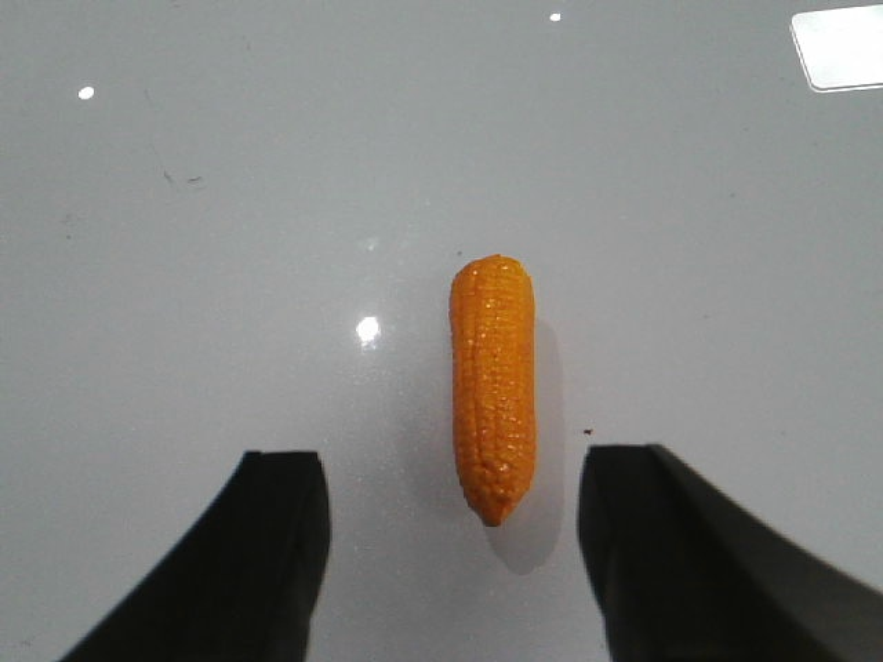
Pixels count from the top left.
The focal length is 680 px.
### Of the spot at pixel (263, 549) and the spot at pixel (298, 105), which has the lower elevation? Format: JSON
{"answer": "spot at pixel (298, 105)"}

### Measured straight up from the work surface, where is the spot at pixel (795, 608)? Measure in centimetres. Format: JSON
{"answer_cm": 25.2}

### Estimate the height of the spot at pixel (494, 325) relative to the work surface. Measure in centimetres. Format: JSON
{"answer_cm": 4.5}

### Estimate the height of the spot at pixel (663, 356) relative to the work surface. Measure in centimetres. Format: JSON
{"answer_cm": 0.0}

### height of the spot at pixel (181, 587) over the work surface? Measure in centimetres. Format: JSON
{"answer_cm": 25.4}

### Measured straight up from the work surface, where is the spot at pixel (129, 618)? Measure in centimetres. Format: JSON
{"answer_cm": 25.8}

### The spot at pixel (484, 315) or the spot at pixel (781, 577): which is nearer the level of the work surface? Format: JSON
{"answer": "spot at pixel (484, 315)"}

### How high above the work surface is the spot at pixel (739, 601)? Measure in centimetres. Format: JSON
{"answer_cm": 24.8}

